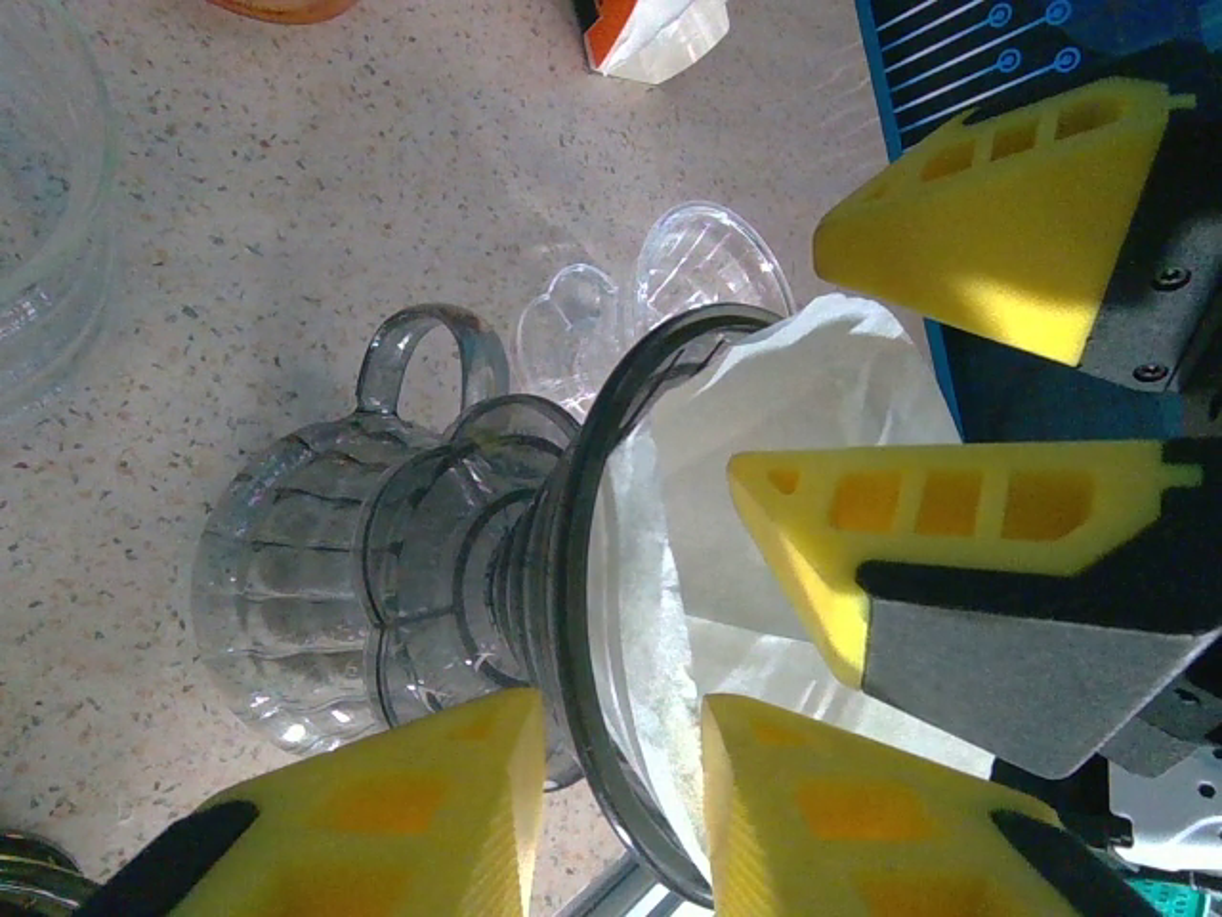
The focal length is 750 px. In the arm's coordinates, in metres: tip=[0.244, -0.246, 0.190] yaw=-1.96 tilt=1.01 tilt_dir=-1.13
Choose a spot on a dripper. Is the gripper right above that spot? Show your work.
Dripper: at (568, 574)
Spot straight below the gripper: (620, 730)
Gap right in the picture ≈ -0.005 m
Gap up in the picture ≈ 0.020 m
Picture right, in the arm's axes = (cos(yaw), sin(yaw)) = (cos(-1.96), sin(-1.96)) = (-0.379, -0.925)
Picture up, in the arm's axes = (-sin(yaw), cos(yaw)) = (0.925, -0.379)
Move = gap right * picture right + gap up * picture up = -0.005 * (-0.379, -0.925) + 0.020 * (0.925, -0.379) = (0.020, -0.003) m
Target = tip + move = (0.244, -0.246) + (0.020, -0.003) = (0.264, -0.249) m
Length of the move = sqrt(0.020^2 + (-0.003)^2) = 0.02022 m
Lined up (within 0.02 m)? 0.02022 >= 0.02, so no
